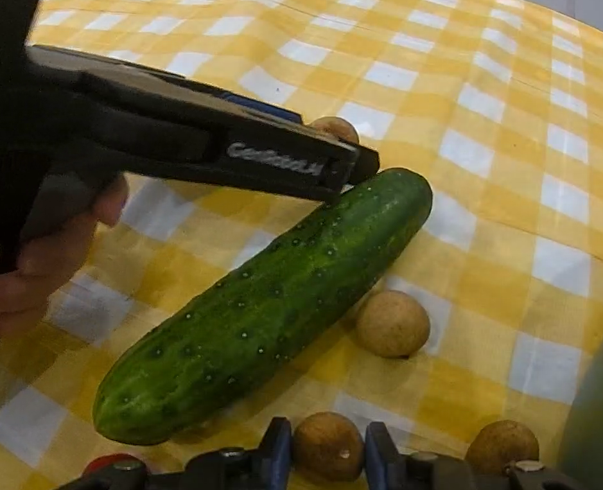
Q1. distance from camera to the spot at (x=288, y=322) (inches)?
A1. 6.1 inches

Q2. Identify whichever of the spot at (x=429, y=273) and the spot at (x=121, y=164) lies farther from the camera.
A2. the spot at (x=429, y=273)

Q3. Straight-line distance, the spot at (x=225, y=293) to the spot at (x=85, y=315) (inches)?
A3. 2.9 inches

Q4. How far from the camera would you say the spot at (x=225, y=293) is (inches)?
A4. 6.3 inches

Q5. Straight-line distance, the spot at (x=429, y=273) to the spot at (x=213, y=295) (inches)?
A5. 3.8 inches

Q6. distance camera the spot at (x=85, y=315)
In inches, please.
A6. 7.4 inches

